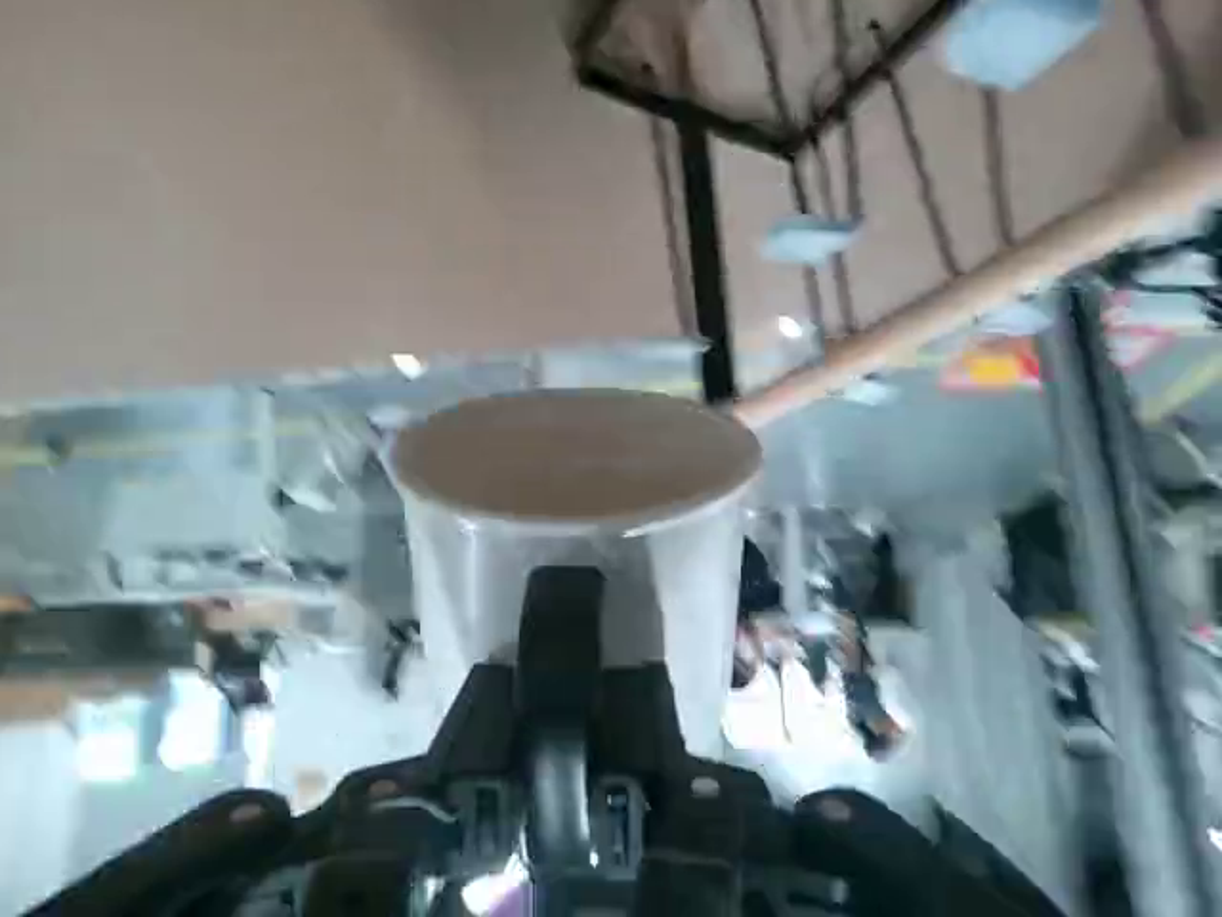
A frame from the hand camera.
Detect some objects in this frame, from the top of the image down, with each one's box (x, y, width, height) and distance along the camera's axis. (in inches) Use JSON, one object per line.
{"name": "black metal rack", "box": [571, 0, 388, 403], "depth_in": 14.3}
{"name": "light blue block", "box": [762, 216, 97, 50], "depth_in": 7.9}
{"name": "grey metal pole", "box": [1041, 281, 181, 636], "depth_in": 17.8}

